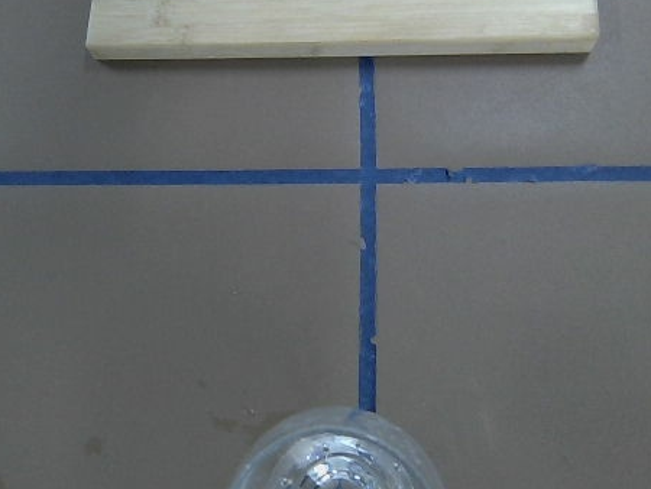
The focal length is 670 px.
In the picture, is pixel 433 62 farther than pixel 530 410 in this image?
Yes

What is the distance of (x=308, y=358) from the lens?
39.5cm

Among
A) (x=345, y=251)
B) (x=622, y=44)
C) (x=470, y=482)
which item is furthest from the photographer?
(x=622, y=44)

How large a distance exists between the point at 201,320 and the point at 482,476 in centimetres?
18.4

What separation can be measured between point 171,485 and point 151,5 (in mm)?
309

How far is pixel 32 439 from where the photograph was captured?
389 mm

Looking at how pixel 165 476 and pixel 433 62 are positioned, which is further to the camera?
pixel 433 62

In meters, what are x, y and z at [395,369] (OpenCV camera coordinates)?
(0.041, 0.073, 0.390)

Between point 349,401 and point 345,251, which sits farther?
point 345,251

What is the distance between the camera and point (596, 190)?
41.4 centimetres

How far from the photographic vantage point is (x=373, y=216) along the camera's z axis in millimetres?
417

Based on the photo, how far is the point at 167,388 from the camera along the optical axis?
0.393m

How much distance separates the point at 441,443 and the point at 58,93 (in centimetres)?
33.8

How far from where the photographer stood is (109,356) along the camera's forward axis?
0.400 meters

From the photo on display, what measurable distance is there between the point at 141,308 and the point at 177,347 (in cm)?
3.4

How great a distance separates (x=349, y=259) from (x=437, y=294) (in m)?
0.056

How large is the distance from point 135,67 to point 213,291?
170 mm

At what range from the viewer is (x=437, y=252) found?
0.409 m

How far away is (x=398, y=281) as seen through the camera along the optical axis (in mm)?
405

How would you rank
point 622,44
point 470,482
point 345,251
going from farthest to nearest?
point 622,44, point 345,251, point 470,482

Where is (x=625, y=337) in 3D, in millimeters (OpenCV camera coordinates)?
(170, 53, 389)

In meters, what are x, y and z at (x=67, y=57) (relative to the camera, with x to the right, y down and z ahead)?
(-0.180, -0.131, 0.461)

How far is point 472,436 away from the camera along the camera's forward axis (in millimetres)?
378
